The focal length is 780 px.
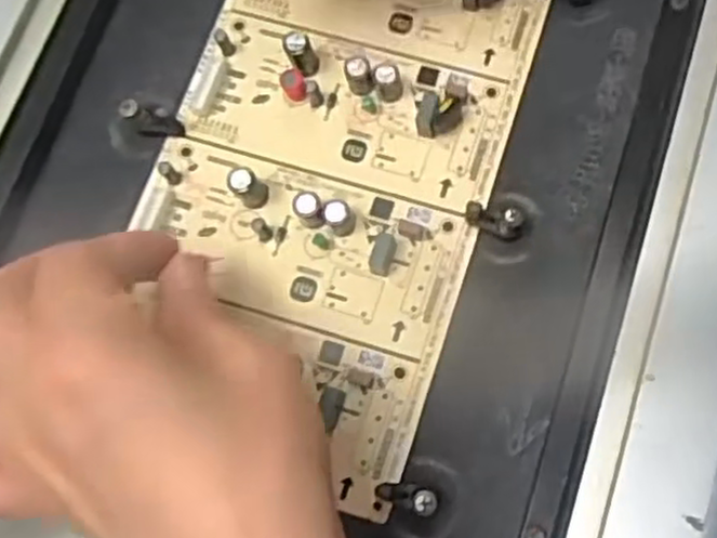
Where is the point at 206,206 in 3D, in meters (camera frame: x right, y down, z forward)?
(-0.057, -0.024, 0.303)

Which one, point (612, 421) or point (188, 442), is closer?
point (188, 442)

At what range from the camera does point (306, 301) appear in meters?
0.29

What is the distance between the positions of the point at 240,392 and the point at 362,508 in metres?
0.09

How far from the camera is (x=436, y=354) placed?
27.5 cm

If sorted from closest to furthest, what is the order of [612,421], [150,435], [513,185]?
[150,435] < [612,421] < [513,185]

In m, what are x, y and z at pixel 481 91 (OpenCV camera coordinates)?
(0.048, -0.069, 0.299)

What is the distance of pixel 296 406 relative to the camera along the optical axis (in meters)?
0.20

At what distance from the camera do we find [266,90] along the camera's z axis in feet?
1.03

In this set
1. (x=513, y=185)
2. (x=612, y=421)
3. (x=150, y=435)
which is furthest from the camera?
(x=513, y=185)

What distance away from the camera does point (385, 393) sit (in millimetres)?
274

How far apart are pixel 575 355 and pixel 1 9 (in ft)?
0.87

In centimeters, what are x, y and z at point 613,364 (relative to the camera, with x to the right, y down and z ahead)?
(9.0, 3.3, 26.4)

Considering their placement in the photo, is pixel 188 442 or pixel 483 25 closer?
pixel 188 442

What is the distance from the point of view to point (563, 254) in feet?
0.91

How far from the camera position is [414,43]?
309 millimetres

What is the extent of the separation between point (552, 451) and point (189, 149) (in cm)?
17.7

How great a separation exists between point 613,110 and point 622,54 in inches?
0.99

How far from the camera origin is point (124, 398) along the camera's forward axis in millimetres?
184

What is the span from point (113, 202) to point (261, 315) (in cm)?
7.6

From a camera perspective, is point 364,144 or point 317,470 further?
point 364,144

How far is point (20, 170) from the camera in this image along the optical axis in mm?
316

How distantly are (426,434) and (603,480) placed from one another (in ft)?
0.20
